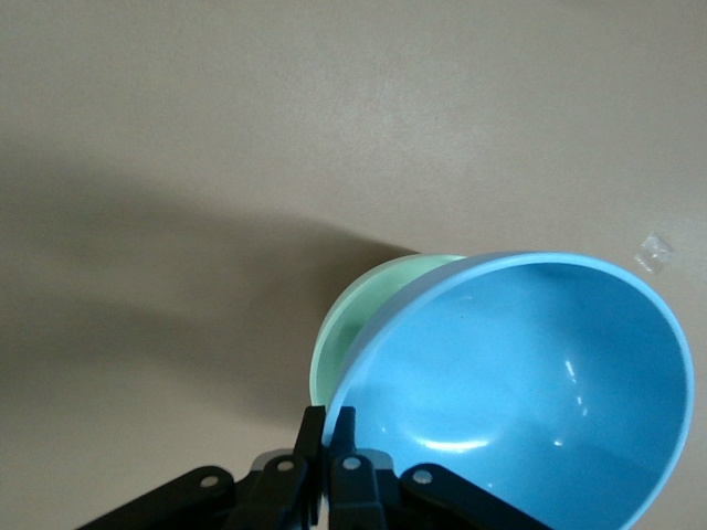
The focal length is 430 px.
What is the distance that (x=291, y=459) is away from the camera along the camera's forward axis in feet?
0.394

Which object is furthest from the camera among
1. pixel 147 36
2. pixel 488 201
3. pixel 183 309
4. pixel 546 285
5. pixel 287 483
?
pixel 488 201

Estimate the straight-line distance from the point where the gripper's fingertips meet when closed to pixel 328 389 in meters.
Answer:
0.038

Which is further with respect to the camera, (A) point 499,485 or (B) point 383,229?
(B) point 383,229

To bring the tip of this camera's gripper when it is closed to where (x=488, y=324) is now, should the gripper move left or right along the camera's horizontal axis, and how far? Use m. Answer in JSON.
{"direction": "right", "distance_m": 0.063}

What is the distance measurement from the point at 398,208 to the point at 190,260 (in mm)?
126

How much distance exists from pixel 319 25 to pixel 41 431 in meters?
0.282

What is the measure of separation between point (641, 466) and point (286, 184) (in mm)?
206

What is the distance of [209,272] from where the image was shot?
248 mm

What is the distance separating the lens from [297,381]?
279 millimetres

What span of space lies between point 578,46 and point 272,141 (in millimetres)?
195

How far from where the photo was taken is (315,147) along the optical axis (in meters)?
0.242

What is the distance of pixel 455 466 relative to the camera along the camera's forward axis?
177mm

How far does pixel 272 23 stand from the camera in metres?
0.221

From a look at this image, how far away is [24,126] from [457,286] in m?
0.221

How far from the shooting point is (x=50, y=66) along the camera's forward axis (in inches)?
8.07

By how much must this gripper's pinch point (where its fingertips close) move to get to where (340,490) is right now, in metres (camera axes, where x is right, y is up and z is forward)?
(0.006, 0.009, -0.061)

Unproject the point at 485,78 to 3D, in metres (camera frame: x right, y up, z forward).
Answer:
(0.076, 0.113, 0.252)

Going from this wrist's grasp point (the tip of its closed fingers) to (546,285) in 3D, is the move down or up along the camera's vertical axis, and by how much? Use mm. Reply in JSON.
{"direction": "up", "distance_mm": 56}

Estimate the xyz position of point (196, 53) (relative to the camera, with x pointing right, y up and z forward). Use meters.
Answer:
(-0.082, 0.110, 0.217)

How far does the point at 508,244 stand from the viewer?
0.285 meters

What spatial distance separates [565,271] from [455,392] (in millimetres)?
66

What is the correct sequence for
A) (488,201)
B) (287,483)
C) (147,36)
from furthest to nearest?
(488,201) > (147,36) > (287,483)

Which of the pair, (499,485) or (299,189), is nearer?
(499,485)

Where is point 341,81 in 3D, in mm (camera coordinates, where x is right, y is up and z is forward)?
(-8, 104, 236)

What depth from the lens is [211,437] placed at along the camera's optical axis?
0.277 m

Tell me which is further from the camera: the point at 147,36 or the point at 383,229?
the point at 383,229
